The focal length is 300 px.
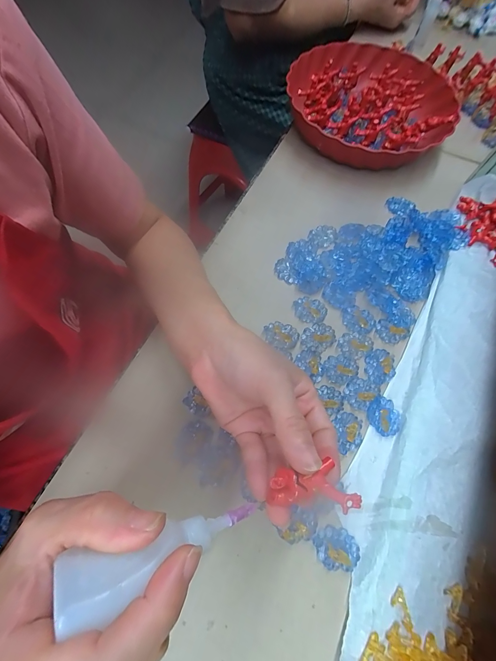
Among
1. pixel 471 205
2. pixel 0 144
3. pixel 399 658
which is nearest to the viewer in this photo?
pixel 0 144

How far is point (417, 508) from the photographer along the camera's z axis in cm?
25.9

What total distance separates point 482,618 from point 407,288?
295 mm

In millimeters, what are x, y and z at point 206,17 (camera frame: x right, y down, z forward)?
(-83, -627, 597)

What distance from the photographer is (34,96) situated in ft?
0.558

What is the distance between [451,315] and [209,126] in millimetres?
750

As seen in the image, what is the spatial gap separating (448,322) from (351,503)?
257 millimetres

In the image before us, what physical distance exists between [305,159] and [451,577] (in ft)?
1.653

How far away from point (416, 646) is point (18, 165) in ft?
1.394

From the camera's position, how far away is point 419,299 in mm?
347

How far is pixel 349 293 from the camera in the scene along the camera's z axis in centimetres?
34.5

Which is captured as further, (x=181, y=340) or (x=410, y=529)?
(x=410, y=529)

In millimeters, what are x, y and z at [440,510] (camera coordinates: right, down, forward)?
(166, 155, 257)

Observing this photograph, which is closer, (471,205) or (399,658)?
(399,658)

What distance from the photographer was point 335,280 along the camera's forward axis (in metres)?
0.345

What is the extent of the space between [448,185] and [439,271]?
0.189 m

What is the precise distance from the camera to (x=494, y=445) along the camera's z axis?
277 mm

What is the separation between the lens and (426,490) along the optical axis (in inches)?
10.37

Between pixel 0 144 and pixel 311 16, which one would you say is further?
pixel 311 16

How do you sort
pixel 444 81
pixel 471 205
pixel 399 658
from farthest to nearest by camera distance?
1. pixel 444 81
2. pixel 471 205
3. pixel 399 658

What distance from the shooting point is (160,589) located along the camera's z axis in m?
0.111

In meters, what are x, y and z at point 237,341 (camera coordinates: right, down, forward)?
(-0.007, 0.007, 0.205)

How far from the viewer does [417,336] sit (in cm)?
33.1
